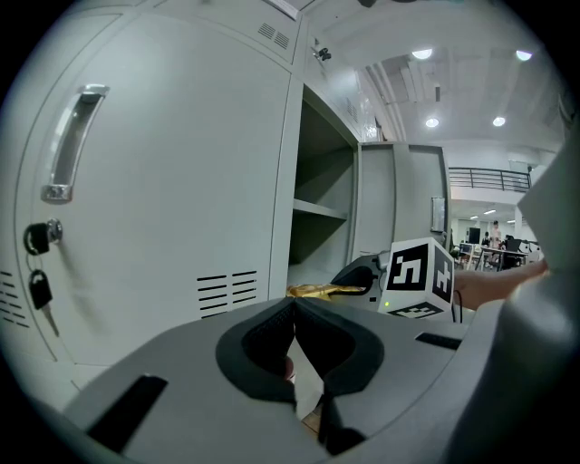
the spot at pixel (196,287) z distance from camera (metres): 0.11
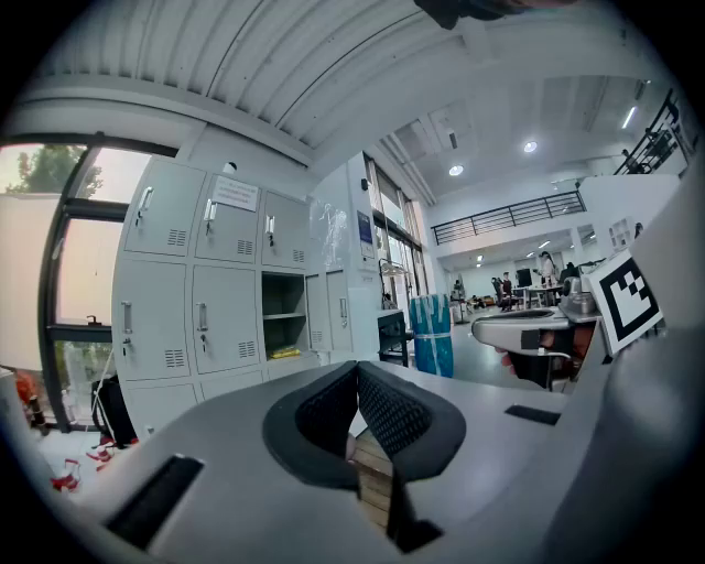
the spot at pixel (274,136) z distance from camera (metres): 1.19
